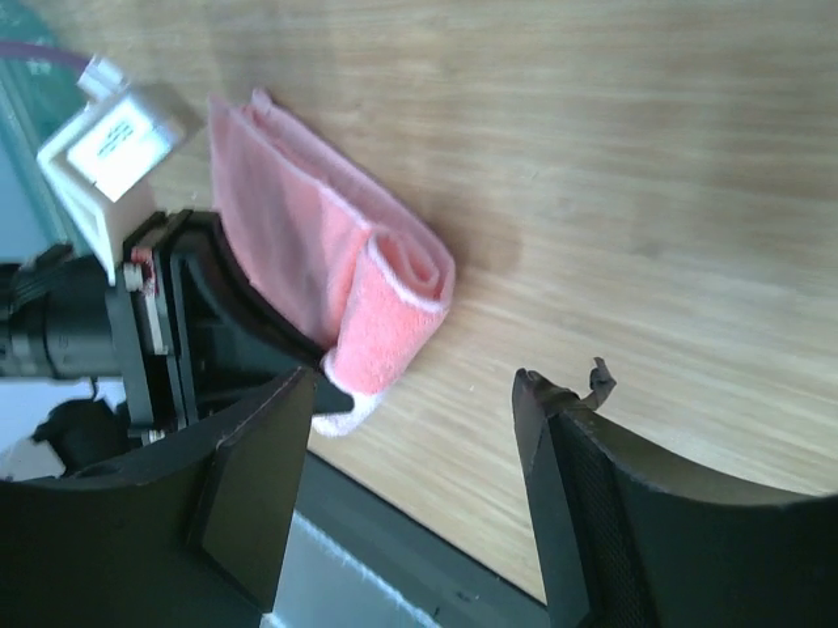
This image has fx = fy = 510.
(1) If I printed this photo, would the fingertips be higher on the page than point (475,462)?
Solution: Yes
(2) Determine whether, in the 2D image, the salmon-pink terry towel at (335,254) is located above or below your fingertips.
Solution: Above
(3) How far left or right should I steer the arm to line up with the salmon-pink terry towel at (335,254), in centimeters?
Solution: Left: 4.0 centimeters
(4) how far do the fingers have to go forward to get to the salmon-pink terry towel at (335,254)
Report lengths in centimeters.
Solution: Roughly 10.5 centimeters
